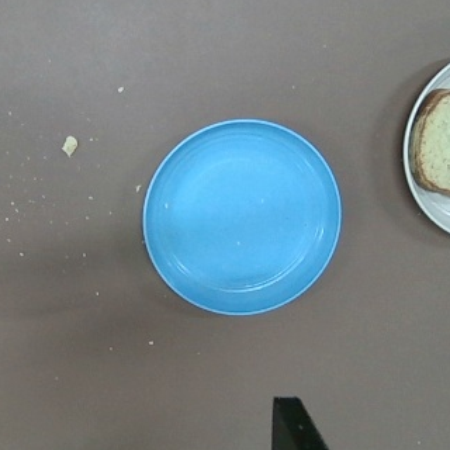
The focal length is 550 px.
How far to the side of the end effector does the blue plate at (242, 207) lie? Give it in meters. 0.107 m right
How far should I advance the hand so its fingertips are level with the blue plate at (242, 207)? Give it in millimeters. approx. 401 mm
